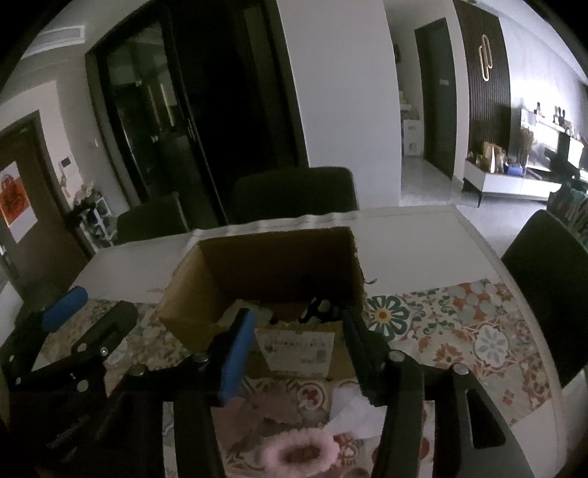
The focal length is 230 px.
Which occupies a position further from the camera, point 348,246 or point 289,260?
point 289,260

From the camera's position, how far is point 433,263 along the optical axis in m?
0.403

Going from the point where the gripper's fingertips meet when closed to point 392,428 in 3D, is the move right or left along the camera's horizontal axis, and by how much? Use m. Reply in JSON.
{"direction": "right", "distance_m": 0.023}

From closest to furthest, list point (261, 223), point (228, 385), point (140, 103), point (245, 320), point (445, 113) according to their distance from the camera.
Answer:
point (228, 385)
point (245, 320)
point (261, 223)
point (140, 103)
point (445, 113)

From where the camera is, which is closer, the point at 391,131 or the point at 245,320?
the point at 245,320

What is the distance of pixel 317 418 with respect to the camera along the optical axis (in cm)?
23.8

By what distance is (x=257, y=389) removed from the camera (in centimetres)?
28.2

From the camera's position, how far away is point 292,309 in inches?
14.84

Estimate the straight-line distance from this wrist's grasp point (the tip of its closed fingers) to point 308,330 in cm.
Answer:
6.7

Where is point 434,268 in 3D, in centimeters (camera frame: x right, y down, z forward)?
(27.4, 3.0, 39.5)

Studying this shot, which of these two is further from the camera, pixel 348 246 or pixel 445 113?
pixel 445 113

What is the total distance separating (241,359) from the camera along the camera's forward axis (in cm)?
9.0

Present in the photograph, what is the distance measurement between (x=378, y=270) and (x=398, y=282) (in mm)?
49

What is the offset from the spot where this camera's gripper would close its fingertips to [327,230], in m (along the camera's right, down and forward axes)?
(0.039, -0.066, 0.162)

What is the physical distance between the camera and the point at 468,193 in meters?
1.962

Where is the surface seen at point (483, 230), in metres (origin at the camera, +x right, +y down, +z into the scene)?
(1.620, -0.199, 1.480)

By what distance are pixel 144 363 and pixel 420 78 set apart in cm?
389.1

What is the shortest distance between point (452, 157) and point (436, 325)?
2.865 meters

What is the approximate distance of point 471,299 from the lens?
31.7cm

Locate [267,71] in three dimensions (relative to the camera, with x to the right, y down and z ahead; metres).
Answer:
(-0.187, -1.132, 1.070)

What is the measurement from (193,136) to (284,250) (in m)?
1.450

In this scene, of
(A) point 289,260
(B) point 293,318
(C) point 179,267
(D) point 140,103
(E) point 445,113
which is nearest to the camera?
(C) point 179,267

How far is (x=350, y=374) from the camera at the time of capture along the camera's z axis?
259 millimetres

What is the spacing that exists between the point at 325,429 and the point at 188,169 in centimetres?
176.7

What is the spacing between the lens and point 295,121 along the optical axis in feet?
3.757

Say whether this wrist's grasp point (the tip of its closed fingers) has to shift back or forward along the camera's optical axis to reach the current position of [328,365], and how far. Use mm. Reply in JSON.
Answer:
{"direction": "forward", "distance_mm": 110}

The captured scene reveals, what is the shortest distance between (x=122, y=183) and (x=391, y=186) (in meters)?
2.100
